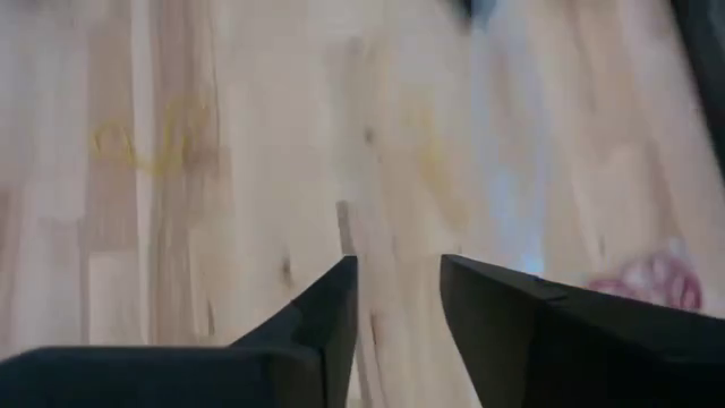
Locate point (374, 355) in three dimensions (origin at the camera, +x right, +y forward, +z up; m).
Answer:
(0.009, 0.310, -0.126)

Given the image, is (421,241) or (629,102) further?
(629,102)

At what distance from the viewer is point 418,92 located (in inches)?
13.79

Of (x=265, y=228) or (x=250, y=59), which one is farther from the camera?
(x=250, y=59)

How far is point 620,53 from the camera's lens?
0.361 m

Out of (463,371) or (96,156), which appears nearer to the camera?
(463,371)

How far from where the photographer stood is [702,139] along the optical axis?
13.65 inches

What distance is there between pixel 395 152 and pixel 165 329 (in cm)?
25.3

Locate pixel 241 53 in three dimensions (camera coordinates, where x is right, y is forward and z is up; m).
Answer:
(-0.119, 0.354, 0.147)

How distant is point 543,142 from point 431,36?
14.9 cm

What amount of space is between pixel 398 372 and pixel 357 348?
0.039m

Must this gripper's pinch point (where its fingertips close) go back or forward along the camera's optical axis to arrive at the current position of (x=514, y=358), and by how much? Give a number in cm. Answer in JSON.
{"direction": "back", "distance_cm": 5.0}

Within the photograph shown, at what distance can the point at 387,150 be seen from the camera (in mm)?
340

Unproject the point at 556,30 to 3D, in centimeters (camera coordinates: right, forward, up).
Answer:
(19.2, 36.4, 17.6)

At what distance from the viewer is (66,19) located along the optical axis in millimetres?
357

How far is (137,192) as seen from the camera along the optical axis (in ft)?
1.082

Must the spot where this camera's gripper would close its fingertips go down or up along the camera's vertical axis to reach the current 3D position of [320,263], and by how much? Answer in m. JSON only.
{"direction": "down", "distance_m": 0.032}

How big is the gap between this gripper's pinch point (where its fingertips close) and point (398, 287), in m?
0.218

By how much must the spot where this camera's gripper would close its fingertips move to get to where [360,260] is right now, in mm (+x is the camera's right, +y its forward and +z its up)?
(-14, 214, -29)

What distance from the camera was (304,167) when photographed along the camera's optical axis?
33.6 centimetres

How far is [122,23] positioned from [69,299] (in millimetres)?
265

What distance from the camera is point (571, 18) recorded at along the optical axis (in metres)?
0.366

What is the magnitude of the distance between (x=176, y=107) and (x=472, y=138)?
281 mm

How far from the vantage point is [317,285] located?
0.085m

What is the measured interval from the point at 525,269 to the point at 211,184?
11.45 inches
